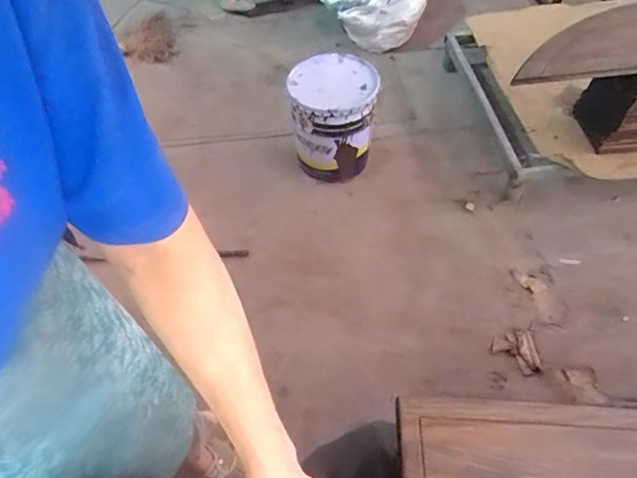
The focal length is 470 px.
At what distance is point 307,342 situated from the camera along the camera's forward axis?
53.61 inches

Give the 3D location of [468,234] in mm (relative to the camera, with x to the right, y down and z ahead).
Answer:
(479, -16, 1505)

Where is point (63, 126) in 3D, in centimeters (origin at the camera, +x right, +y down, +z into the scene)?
(-13.1, -5.8, 24.4)

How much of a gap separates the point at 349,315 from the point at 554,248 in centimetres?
68.6

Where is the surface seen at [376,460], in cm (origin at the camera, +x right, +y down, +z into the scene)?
(7.4, 28.3, 60.4)

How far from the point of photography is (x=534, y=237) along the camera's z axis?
4.891ft

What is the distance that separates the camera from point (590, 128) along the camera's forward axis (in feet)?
5.228

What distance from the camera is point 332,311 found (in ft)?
4.663

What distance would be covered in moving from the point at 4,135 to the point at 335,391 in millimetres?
1152

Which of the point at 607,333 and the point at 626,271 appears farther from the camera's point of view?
the point at 626,271

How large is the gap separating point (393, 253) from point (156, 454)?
92.3 cm

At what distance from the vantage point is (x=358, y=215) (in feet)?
5.088

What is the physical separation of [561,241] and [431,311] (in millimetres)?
498

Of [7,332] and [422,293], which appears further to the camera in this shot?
[422,293]

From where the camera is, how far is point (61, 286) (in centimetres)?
44.3

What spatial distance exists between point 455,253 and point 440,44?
0.897 metres

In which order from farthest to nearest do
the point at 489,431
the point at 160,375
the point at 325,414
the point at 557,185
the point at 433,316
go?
the point at 557,185 → the point at 433,316 → the point at 325,414 → the point at 160,375 → the point at 489,431

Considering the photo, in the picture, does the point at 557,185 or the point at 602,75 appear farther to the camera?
the point at 557,185

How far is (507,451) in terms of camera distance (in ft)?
1.787

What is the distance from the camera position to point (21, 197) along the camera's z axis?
246 mm

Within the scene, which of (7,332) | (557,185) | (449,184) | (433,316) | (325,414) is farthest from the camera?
(449,184)

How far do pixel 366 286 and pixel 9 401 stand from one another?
3.721 ft

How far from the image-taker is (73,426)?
49.3cm
